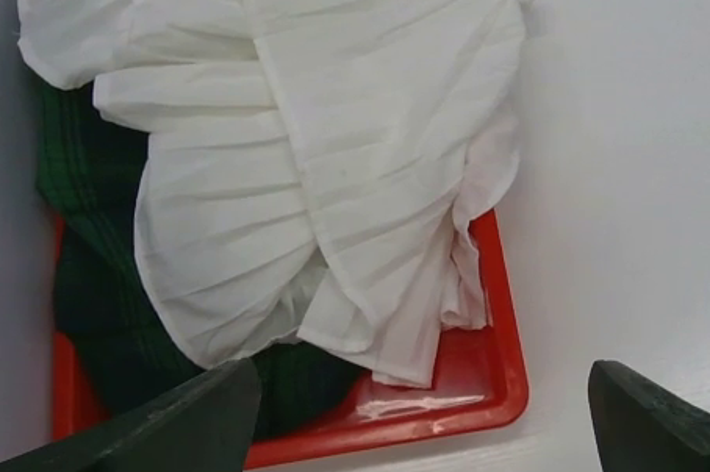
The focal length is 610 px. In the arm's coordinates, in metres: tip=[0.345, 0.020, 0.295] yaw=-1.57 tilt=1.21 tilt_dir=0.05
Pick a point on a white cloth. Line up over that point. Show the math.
White cloth: at (313, 69)
Where the gripper would land: (494, 456)
Offset right in the image ≈ -0.097 m
Offset up in the image ≈ 0.224 m
Image right, in the arm's axes = (cos(yaw), sin(yaw)) = (cos(-1.57), sin(-1.57)) = (0.001, -1.000)
Image up, in the arm's axes = (-sin(yaw), cos(yaw)) = (1.000, 0.001)
Move = offset right × image right + offset up × image up = -0.097 × (0.001, -1.000) + 0.224 × (1.000, 0.001) = (0.224, 0.097) m
New position = tip + move = (0.345, 0.020) + (0.224, 0.097) = (0.569, 0.117) m
Distance to move = √(0.224² + 0.097²) = 0.244 m
Lined up to begin with (within 0.02 m)? 0.244 ≥ 0.02, so no
